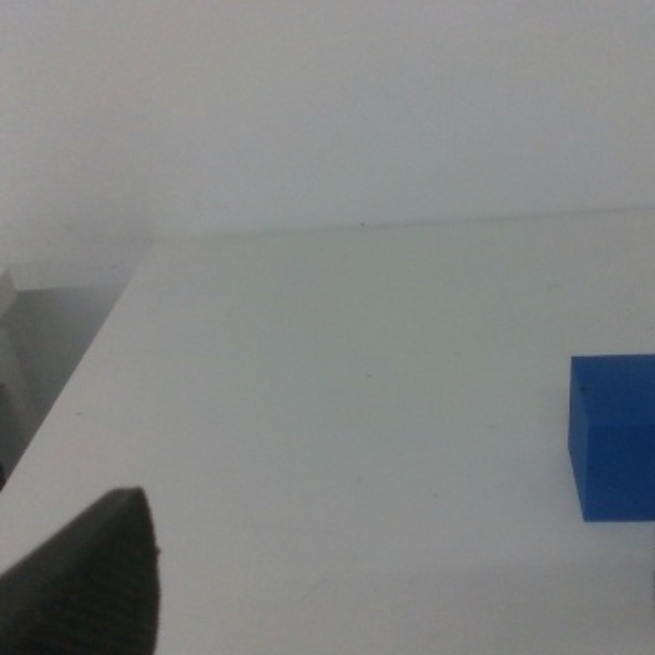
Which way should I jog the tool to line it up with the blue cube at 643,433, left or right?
Right
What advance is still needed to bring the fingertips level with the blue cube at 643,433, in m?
About 0.172 meters
